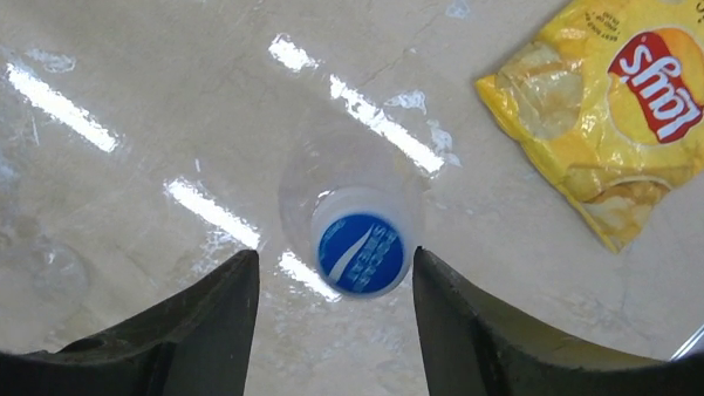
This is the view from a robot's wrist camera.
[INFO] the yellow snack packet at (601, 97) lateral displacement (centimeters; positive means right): +18.0
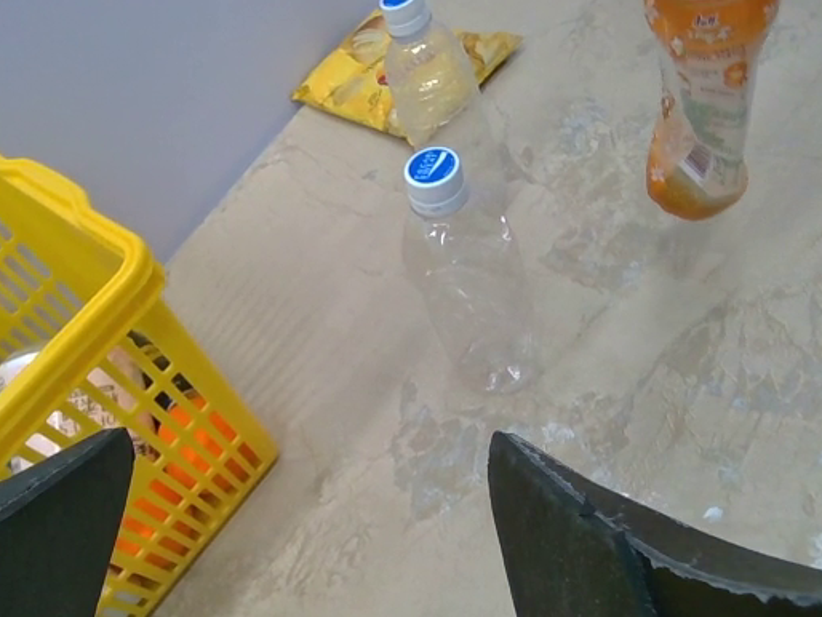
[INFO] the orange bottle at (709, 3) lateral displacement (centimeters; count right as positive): +18.4
